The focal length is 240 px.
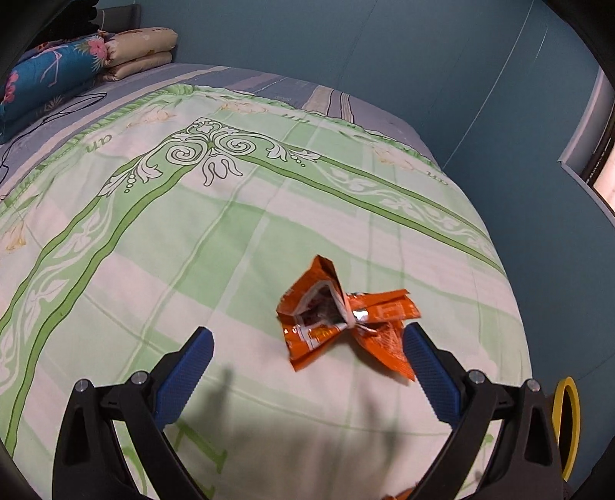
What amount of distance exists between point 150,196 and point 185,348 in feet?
0.71

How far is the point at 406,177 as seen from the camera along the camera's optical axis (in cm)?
40.7

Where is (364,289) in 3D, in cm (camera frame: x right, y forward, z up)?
(5.8, 23.1, -2.7)

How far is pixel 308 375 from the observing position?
16.5 centimetres

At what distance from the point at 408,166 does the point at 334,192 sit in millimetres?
249

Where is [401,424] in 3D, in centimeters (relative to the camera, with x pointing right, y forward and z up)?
(7.8, 15.2, -13.6)

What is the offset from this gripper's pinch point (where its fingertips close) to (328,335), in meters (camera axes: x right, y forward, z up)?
(0.015, 0.030, -0.017)

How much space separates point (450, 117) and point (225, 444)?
1.70 metres

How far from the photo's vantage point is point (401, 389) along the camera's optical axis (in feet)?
0.57

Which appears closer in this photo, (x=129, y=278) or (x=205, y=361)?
(x=205, y=361)

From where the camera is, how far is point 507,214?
2.382 feet

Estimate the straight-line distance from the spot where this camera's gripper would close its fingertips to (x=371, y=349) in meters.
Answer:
0.07

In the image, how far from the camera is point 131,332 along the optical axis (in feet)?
0.46

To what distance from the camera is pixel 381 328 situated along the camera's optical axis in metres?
0.18

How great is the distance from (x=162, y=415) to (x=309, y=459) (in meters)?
0.12

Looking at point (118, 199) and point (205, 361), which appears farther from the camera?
point (118, 199)

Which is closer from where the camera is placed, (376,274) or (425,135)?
(376,274)

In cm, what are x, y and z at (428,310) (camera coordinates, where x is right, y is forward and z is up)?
(13.5, 23.6, -5.5)

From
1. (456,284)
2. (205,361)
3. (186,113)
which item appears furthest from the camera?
(186,113)

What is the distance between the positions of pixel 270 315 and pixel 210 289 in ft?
0.18

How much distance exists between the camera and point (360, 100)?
113.8 cm

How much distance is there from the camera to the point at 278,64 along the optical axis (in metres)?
1.07

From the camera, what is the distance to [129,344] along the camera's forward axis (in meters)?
0.13

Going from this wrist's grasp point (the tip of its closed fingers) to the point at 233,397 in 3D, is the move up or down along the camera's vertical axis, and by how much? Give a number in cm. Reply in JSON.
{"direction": "down", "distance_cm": 5.9}

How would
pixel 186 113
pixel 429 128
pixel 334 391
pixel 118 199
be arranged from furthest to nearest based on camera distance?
pixel 429 128 → pixel 186 113 → pixel 118 199 → pixel 334 391

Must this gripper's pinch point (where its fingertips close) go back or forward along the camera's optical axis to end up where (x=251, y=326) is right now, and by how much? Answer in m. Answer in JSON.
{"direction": "forward", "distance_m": 0.048}

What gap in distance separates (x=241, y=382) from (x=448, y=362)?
0.13 meters
